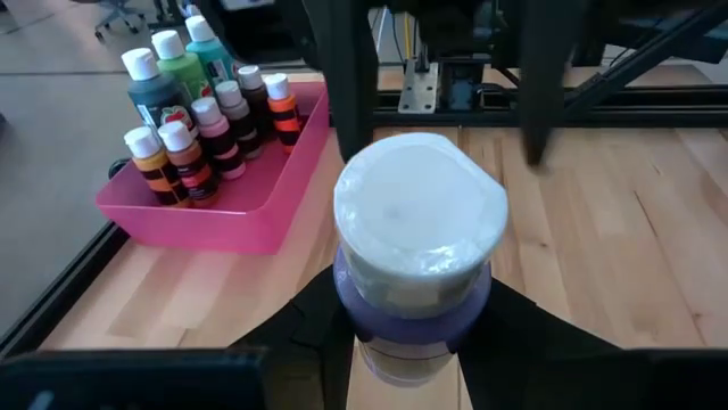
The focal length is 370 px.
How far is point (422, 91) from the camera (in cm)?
53.8
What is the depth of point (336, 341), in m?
0.072
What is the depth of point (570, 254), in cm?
33.6
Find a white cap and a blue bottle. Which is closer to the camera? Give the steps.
White cap: at (138, 58), depth ≈ 35.5 cm
Blue bottle: at (206, 46), depth ≈ 43.3 cm
Depths: 35.5 < 43.3
Answer: white cap
